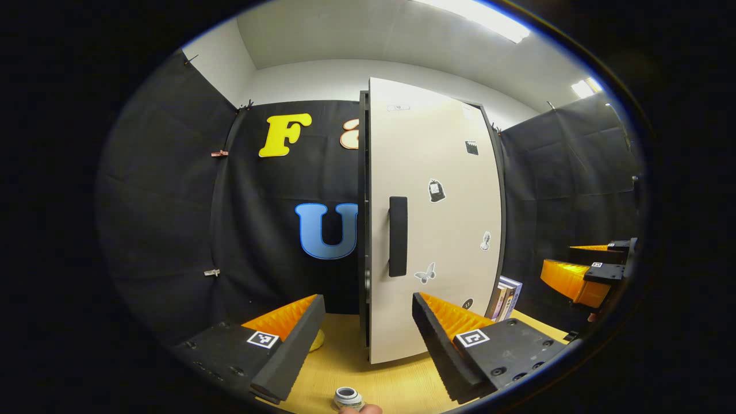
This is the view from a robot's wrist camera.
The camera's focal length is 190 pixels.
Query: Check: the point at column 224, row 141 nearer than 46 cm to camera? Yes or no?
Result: No.
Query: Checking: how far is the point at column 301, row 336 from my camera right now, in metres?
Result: About 0.084 m.
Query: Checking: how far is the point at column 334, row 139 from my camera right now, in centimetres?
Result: About 93.2 cm.
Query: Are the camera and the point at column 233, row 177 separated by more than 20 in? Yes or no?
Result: Yes.
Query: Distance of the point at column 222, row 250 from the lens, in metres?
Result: About 0.766 m.
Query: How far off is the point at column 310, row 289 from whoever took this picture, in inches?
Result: About 33.2 in.
